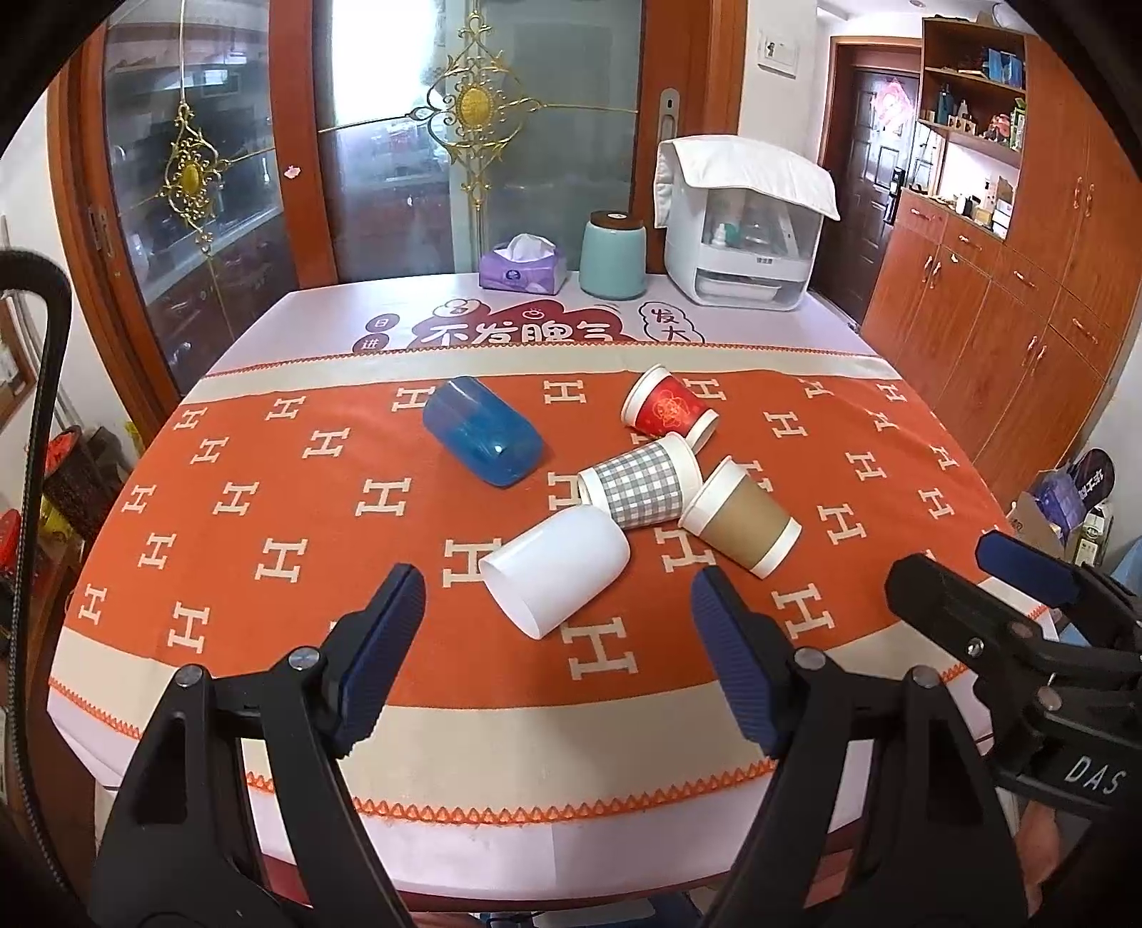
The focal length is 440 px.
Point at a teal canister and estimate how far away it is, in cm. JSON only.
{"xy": [612, 265], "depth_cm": 67.3}
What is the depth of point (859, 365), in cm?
60.6
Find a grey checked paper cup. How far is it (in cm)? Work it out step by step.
Pixel: (648, 485)
Edge pixels: (627, 452), (657, 523)
Size in the image = sqrt((657 - 627)**2 + (523 - 452)**2) = 77 px
Real size ~ 6.1 cm
Depth = focal length * real size / size in the image = 440 * 6.1 / 77 = 34.9 cm
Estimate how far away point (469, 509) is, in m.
0.379
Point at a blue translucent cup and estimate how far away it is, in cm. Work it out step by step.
Pixel: (470, 420)
Edge pixels: (434, 392), (531, 471)
Size in the image = sqrt((531 - 434)**2 + (471 - 392)**2) = 125 px
Real size ~ 11.8 cm
Depth = focal length * real size / size in the image = 440 * 11.8 / 125 = 41.5 cm
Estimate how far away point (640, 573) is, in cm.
33.6
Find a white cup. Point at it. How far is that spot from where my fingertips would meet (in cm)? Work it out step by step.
Where the fingertips would meet: at (560, 563), depth ~ 13.1 cm
White cup: at (549, 572), depth ~ 27.7 cm
Forward = object depth - fingertip depth = 27.7 - 13.1 = 14.6 cm
Right of the fingertips ~ -0.8 cm
Down from the fingertips ~ 4.5 cm
Total distance = sqrt(forward**2 + right**2 + down**2) = sqrt(14.6**2 + (-0.8)**2 + 4.5**2) = 15.3 cm
